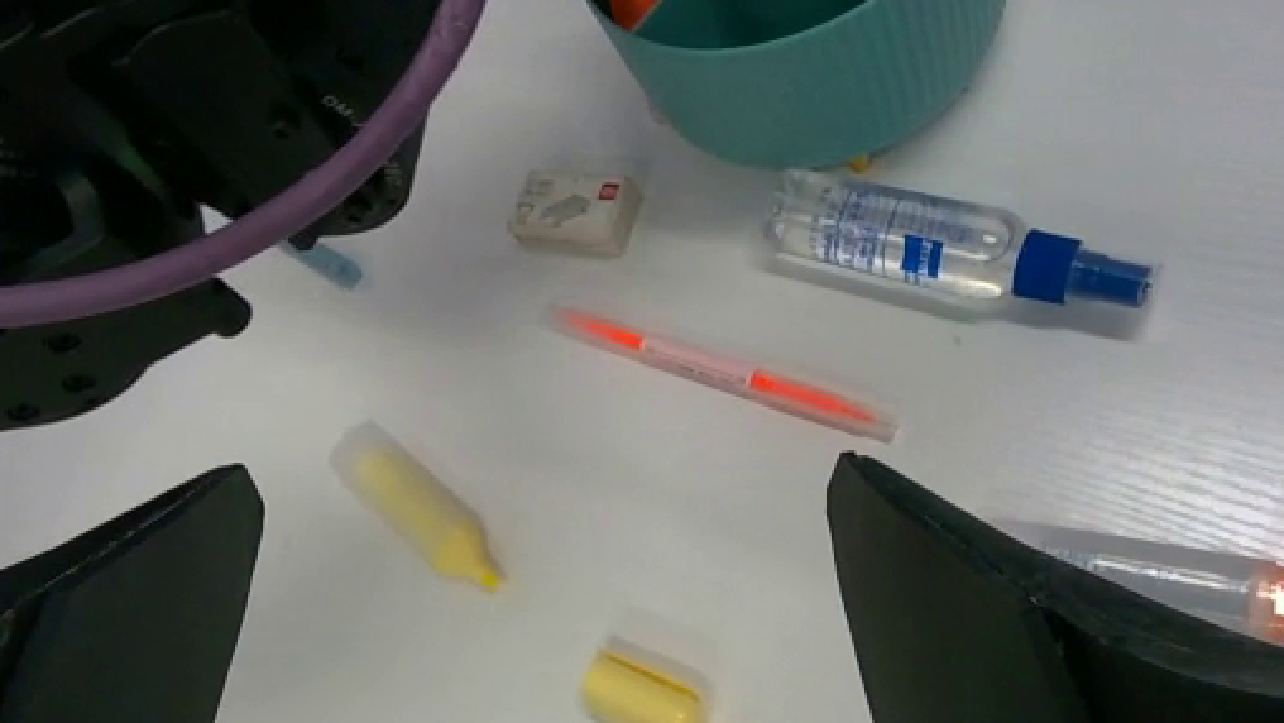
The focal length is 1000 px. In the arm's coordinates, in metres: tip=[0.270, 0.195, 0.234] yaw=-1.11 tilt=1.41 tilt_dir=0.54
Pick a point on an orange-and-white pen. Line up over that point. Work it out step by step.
Orange-and-white pen: at (736, 375)
Spot straight below the gripper: (848, 712)
Gap right in the picture ≈ -0.022 m
Gap up in the picture ≈ 0.122 m
Picture right, in the arm's axes = (cos(yaw), sin(yaw)) = (cos(-1.11), sin(-1.11)) = (0.445, -0.896)
Picture up, in the arm's axes = (-sin(yaw), cos(yaw)) = (0.896, 0.445)
Move = gap right × picture right + gap up × picture up = -0.022 × (0.445, -0.896) + 0.122 × (0.896, 0.445) = (0.100, 0.074) m
Target = tip + move = (0.270, 0.195) + (0.100, 0.074) = (0.370, 0.269) m
Length of the move = √(0.100² + 0.074²) = 0.124 m
Lined up before the move (within 0.02 m)? 0.124 ≥ 0.02, so no
